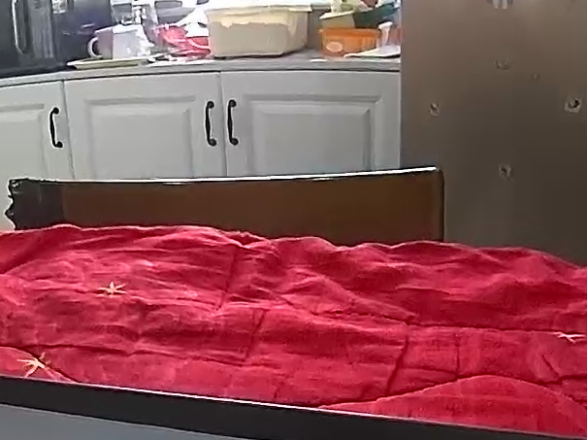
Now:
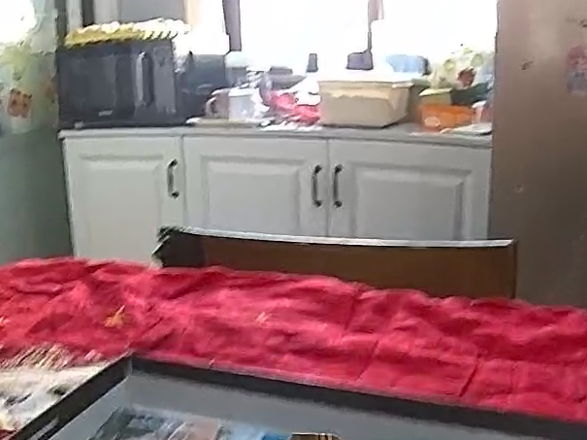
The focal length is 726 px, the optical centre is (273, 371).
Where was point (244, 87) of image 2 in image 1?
[129, 24]
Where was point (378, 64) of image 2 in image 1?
out of view
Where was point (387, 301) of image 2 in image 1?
[280, 252]
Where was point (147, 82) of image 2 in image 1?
[24, 26]
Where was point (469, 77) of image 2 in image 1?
out of view
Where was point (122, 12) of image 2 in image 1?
out of view
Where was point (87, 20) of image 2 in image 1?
out of view
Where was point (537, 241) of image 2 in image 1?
[457, 170]
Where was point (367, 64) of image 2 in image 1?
out of view
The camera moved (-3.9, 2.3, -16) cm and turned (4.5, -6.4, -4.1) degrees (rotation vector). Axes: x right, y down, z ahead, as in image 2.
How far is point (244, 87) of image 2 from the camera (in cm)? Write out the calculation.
In image 1: (129, 24)
Lens distortion: too large to triangulate
Depth by eye ≈ 207.9 cm
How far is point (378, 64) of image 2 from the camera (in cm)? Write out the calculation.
In image 1: out of view, so can't triangulate
Depth by eye ≈ 202.2 cm
